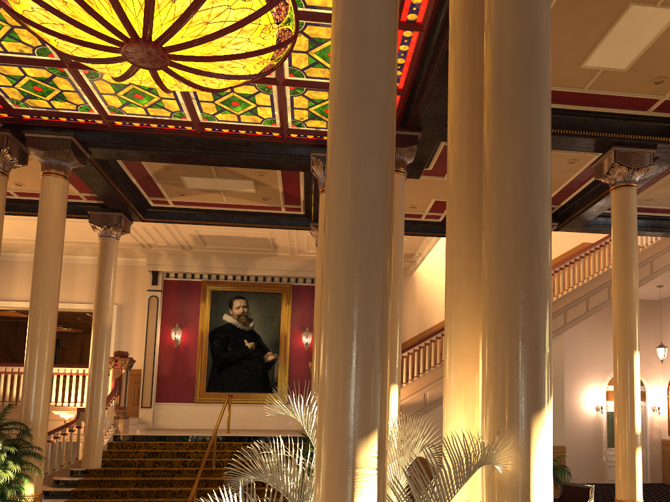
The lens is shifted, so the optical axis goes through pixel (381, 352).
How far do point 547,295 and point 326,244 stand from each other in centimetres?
112

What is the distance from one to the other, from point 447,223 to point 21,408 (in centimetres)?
675

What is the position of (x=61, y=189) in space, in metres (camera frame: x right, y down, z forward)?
(-4.55, -2.31, 8.08)

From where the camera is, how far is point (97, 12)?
517 centimetres

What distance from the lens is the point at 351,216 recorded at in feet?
8.86

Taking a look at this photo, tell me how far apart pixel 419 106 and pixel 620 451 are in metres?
5.40

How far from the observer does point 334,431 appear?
261cm

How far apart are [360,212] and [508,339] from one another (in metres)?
0.94

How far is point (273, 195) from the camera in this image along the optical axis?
1099 centimetres

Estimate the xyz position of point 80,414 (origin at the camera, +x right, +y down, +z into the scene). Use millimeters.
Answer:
(-5696, 1180, 10843)

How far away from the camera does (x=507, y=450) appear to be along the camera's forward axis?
8.61 ft

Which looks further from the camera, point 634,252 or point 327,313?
point 634,252

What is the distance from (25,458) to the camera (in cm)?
760

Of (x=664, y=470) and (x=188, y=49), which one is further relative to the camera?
(x=664, y=470)

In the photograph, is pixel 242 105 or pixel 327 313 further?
pixel 242 105

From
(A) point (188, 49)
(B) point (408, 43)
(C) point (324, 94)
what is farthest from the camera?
(C) point (324, 94)

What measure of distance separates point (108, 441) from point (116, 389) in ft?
3.62

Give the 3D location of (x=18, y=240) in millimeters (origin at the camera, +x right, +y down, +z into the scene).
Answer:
(-9308, -2861, 14597)

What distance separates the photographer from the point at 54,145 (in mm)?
7939

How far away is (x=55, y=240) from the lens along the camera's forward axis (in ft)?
26.2

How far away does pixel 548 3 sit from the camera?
9.84 ft

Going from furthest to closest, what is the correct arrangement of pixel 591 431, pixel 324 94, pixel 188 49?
pixel 591 431 > pixel 324 94 > pixel 188 49

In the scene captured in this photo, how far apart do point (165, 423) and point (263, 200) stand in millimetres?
7450
